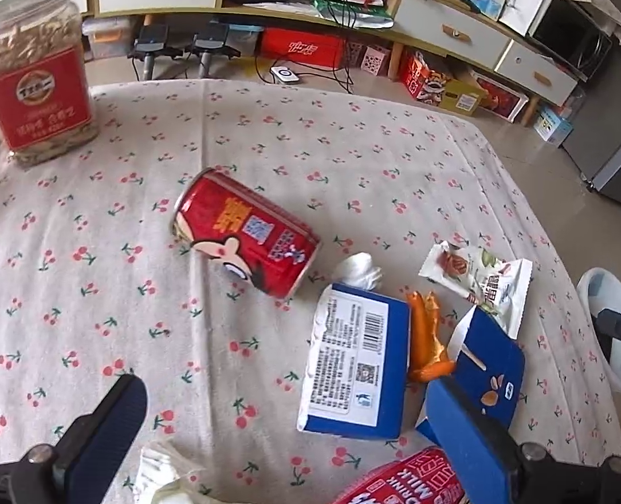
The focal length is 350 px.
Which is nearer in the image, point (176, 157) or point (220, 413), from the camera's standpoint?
point (220, 413)

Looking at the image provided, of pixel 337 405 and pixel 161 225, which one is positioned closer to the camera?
pixel 337 405

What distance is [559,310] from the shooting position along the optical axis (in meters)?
0.298

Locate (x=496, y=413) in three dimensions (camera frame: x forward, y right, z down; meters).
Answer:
(0.197, 0.129, 0.106)

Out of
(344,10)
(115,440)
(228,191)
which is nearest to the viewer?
(115,440)

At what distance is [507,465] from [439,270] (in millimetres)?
207

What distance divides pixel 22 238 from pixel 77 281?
6.8 centimetres

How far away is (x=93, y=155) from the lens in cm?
25.3

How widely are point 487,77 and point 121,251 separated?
4.865ft

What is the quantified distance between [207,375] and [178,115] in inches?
9.53

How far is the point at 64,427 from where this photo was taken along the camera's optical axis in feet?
0.465

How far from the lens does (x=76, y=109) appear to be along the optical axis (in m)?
0.229

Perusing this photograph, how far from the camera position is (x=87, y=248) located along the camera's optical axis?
20.7 centimetres

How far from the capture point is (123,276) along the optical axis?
0.203 metres

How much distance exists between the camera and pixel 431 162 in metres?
0.360

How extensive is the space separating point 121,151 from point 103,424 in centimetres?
25.4

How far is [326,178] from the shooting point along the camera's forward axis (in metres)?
0.303

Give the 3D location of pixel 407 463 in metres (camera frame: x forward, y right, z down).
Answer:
(0.156, 0.053, 0.109)

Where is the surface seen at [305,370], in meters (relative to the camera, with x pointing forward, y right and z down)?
(0.206, -0.003, 0.072)

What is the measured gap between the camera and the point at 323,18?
2.946 feet

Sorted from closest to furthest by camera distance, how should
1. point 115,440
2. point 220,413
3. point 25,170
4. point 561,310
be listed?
point 115,440 < point 220,413 < point 25,170 < point 561,310

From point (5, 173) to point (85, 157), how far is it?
8.4 centimetres

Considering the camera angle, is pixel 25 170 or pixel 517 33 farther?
pixel 517 33
